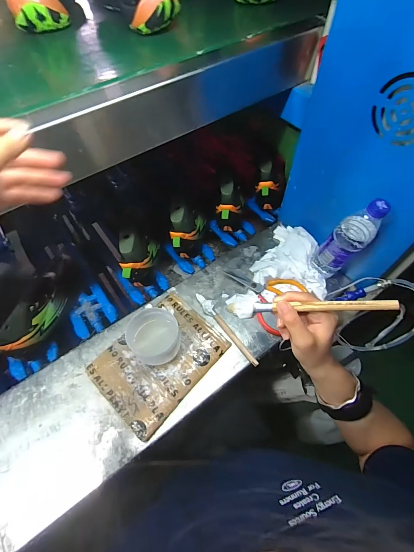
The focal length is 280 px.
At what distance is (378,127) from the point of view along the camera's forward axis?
0.439 metres

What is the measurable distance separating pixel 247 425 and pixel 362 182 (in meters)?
0.518

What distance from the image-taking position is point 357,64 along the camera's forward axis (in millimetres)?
414

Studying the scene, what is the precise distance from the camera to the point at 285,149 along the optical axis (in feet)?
2.196

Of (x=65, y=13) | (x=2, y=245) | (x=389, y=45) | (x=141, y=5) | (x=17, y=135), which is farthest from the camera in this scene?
(x=2, y=245)

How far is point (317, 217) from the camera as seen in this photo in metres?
0.649

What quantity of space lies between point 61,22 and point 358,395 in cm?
72.8

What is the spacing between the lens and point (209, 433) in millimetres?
565

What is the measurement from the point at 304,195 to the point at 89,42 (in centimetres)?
50.9

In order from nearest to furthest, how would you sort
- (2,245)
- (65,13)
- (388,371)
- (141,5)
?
(141,5)
(65,13)
(2,245)
(388,371)

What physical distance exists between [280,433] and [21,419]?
1007mm

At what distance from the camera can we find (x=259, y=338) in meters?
0.592

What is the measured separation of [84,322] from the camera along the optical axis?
0.653 metres

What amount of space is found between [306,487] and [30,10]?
71.9 cm

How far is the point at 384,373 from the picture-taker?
1.540m

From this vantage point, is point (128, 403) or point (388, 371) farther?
point (388, 371)

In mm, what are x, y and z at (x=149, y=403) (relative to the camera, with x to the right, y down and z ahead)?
(-105, 232, 507)

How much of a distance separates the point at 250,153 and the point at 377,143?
0.412 meters

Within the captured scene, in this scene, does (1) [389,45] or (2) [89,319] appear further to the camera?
(2) [89,319]

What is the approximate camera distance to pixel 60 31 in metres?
0.475

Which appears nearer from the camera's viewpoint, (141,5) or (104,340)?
(141,5)

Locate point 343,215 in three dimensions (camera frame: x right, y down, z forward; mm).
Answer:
(283, -126, 581)

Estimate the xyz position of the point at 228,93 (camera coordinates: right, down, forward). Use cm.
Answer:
(5.0, -42.5, 65.1)
